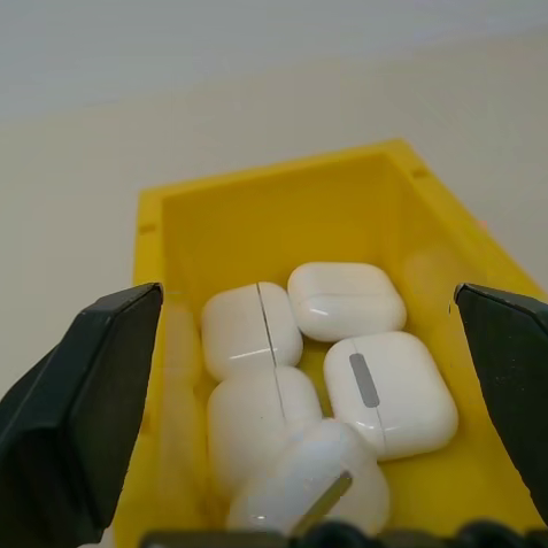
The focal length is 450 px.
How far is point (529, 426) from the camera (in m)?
0.075
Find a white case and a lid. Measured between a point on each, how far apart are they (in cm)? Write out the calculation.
White case: pixel (387, 391), depth ≈ 15.8 cm
Lid: pixel (63, 468), depth ≈ 6.1 cm
Offset in the image plane ≈ 7.1 cm
Depth offset = 15.8 − 6.1 = 9.7 cm
Straight-line distance = √(offset in the image plane² + depth offset²) = √(7.1² + 9.7²) = 12.0 cm
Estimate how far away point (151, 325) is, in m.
0.096
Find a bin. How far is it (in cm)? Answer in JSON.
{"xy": [370, 203], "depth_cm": 19.2}
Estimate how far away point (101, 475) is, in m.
0.067
